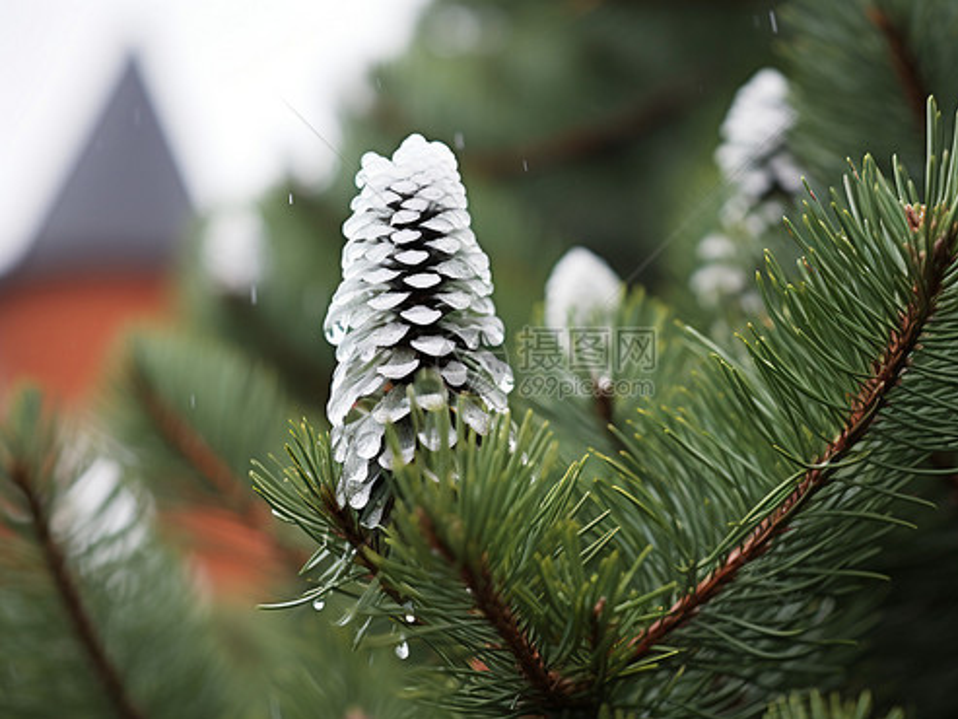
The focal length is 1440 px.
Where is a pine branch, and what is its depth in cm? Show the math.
Pixel: (824, 463)
Opposite edges: (642, 657), (949, 238)
Apparent span = sqrt((949 - 642)**2 + (657 - 238)**2) = 519 px
Physical span ~ 12.9 cm
Depth = focal length * physical span / apparent span = 1440 * 12.9 / 519 = 35.8 cm
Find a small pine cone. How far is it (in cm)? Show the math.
Pixel: (407, 317)
Opposite edges: (376, 523), (426, 142)
Apparent span = sqrt((426 - 376)**2 + (523 - 142)**2) = 384 px
Physical span ~ 9.6 cm
Depth = focal length * physical span / apparent span = 1440 * 9.6 / 384 = 36.0 cm
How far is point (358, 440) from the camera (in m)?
0.36
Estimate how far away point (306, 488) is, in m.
0.35
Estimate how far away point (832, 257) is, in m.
0.35
